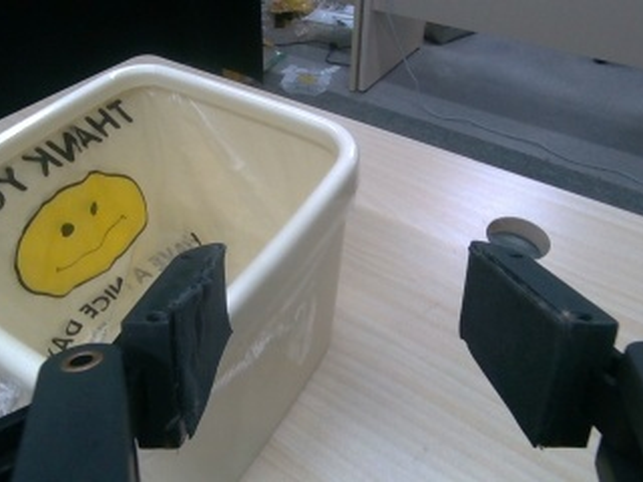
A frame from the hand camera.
The nearer to the camera, of pixel (x=316, y=452) and pixel (x=111, y=314), is pixel (x=316, y=452).
The z-distance from the camera to pixel (x=27, y=350) is 5.1 inches.
The distance from the camera to pixel (x=59, y=308) is 10.3 inches.
